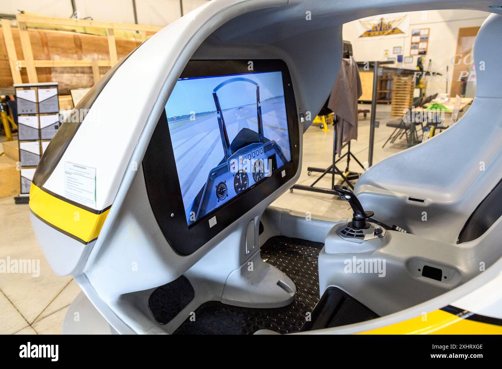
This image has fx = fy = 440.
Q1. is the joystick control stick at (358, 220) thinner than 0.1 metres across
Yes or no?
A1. no

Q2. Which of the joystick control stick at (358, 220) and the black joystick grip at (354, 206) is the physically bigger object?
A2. The joystick control stick, in real size.

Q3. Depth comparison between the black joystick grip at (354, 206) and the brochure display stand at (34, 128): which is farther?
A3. The brochure display stand is the farther one.

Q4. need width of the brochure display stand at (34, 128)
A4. Probably around 0.40 metres.

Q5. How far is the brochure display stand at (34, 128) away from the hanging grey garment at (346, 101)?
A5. They're about 3.12 metres apart.

